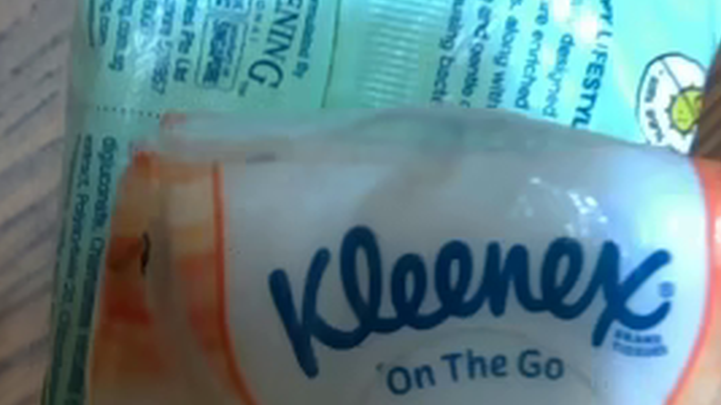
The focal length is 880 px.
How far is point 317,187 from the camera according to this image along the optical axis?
0.211 feet

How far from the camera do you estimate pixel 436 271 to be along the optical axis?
0.211 feet

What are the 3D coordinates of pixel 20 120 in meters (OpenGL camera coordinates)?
(-0.074, 0.018, -0.185)

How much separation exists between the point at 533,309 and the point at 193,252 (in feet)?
0.081

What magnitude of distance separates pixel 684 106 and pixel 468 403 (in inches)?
1.87

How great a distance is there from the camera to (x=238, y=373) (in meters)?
0.063

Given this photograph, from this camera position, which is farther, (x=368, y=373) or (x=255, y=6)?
(x=255, y=6)

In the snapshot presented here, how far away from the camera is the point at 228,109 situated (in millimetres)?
88

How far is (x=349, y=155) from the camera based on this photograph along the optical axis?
0.066 meters

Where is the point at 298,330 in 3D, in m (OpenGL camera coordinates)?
(-0.005, -0.009, -0.063)

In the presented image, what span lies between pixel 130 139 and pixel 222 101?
10mm

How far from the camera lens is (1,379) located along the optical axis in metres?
0.185

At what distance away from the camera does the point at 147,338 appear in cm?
6.4

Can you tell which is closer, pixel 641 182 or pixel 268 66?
pixel 641 182

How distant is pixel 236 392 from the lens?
0.208 feet

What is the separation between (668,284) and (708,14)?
4.8 cm

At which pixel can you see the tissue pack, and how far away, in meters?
(414, 190), 0.065 meters
